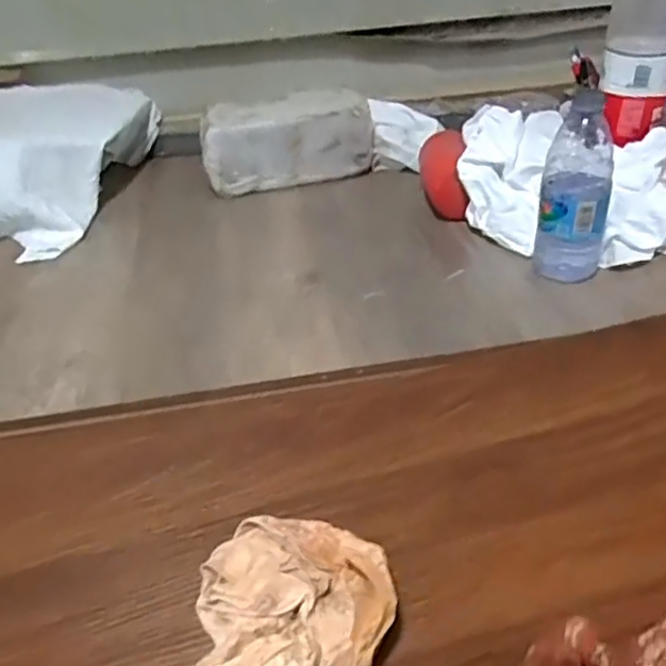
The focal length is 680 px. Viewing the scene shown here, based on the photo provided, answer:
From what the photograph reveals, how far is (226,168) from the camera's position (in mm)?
908

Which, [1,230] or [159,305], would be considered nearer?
[159,305]

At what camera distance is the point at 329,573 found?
40.0 cm

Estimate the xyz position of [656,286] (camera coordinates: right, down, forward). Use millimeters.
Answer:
(343, -49, 720)

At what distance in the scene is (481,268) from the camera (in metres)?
0.769

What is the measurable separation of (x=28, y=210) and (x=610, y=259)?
0.688m

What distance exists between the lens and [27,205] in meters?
0.835

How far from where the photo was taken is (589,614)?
1.269 ft

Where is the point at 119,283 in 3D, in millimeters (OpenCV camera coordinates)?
(-246, -57, 782)

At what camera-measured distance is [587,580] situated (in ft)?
1.324

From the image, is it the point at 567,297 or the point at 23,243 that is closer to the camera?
the point at 567,297

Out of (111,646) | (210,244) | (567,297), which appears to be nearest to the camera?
(111,646)

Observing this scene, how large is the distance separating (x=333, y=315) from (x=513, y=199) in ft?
0.827

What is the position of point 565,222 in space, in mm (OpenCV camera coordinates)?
(236, -112, 689)

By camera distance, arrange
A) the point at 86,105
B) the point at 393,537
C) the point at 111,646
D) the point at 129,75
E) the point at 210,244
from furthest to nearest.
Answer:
the point at 129,75, the point at 86,105, the point at 210,244, the point at 393,537, the point at 111,646

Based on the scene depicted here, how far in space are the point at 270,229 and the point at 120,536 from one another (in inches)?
19.44

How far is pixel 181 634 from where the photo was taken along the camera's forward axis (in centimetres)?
38.9

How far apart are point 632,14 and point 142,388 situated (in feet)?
2.313

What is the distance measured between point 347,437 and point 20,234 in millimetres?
594

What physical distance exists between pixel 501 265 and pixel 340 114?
1.003 ft

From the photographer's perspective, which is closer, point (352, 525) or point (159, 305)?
point (352, 525)

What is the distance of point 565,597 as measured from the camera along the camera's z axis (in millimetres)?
396

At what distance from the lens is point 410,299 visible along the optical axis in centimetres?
71.9
